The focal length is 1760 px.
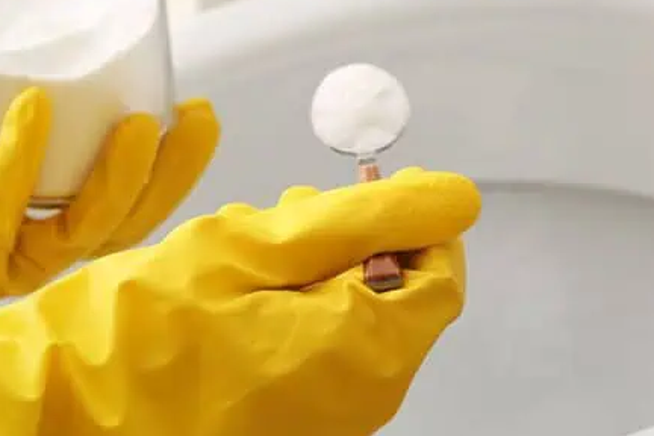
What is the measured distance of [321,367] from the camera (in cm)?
58

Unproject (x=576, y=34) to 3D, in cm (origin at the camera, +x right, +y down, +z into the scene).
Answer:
(13, -10, 93)

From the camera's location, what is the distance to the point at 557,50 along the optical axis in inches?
36.9

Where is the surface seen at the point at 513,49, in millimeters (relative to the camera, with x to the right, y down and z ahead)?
(100, -90, 934)

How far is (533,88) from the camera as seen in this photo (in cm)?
94

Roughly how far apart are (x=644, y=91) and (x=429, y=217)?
0.37 metres

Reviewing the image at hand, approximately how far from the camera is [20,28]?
0.66m

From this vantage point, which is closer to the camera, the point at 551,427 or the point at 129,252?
the point at 129,252

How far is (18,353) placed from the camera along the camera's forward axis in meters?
0.58

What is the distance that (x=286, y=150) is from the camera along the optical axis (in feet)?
2.98

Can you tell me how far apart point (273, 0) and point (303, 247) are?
1.07ft

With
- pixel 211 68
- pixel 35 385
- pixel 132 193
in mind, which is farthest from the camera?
pixel 211 68

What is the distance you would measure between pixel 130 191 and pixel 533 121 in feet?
1.09

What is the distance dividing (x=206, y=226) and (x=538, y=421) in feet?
1.24

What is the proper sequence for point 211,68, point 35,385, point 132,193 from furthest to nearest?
point 211,68, point 132,193, point 35,385

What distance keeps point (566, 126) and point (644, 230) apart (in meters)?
0.07

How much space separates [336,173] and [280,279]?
1.07ft

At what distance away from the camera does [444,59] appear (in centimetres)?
93

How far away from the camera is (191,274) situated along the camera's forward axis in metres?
0.59

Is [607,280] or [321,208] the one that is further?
[607,280]

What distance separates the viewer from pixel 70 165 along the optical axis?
26.7 inches

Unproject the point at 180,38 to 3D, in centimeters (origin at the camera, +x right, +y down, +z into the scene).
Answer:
(-7, -9, 87)

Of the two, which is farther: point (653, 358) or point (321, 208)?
point (653, 358)
